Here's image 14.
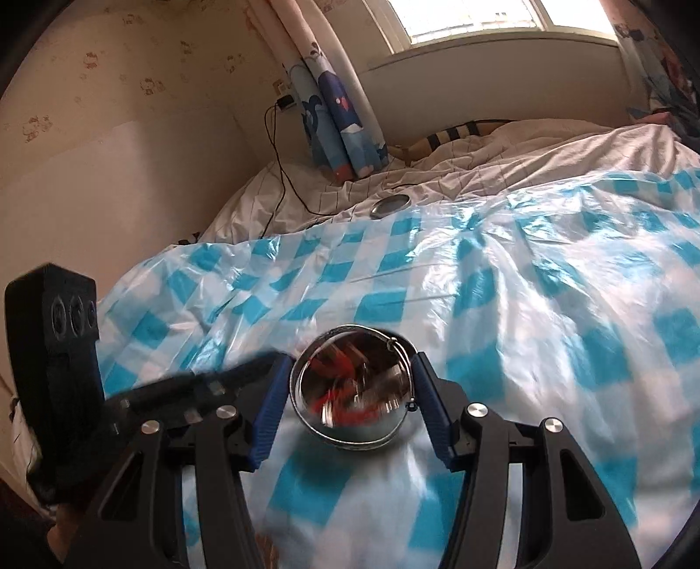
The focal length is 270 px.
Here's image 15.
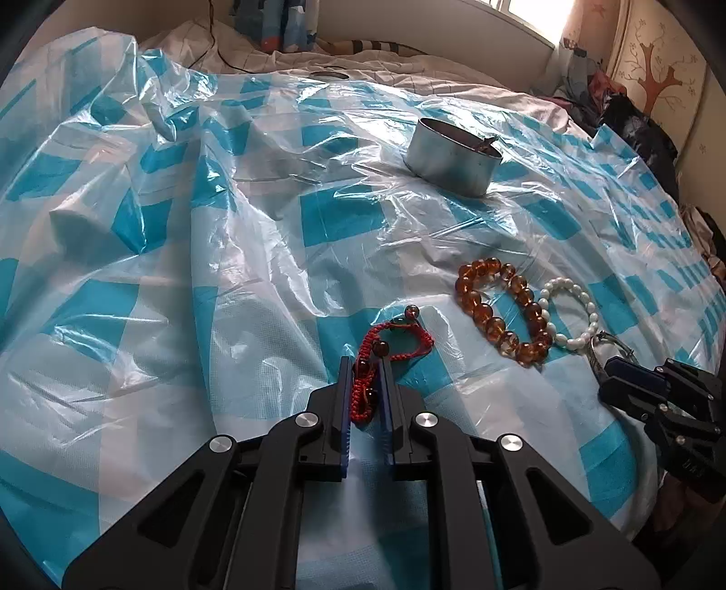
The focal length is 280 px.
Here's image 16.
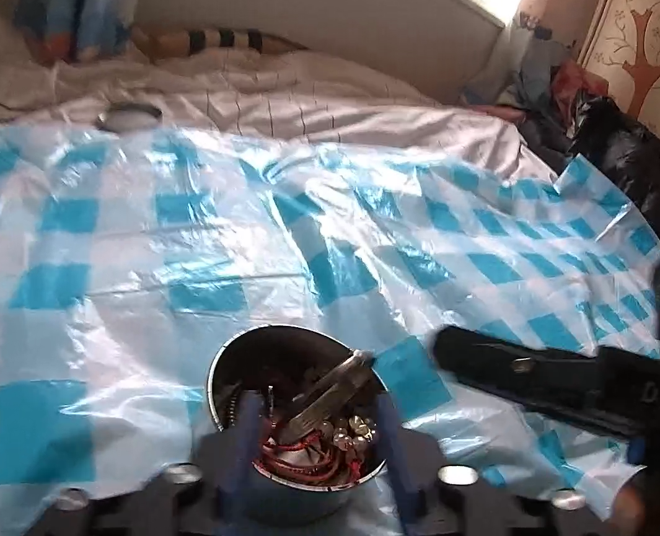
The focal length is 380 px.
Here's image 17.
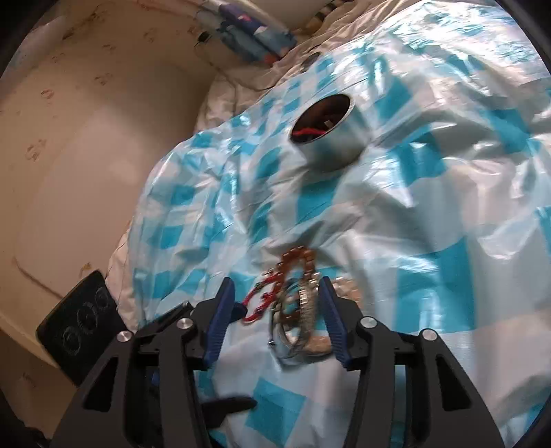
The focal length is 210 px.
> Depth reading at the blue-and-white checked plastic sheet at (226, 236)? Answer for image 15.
5.3 inches
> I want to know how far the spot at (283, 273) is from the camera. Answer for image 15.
5.9 inches
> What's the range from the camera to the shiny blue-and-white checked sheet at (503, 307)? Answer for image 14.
8.7 inches
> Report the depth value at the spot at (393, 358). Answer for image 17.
2.2 inches
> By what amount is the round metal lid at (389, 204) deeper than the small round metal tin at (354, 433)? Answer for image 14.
18.1 inches
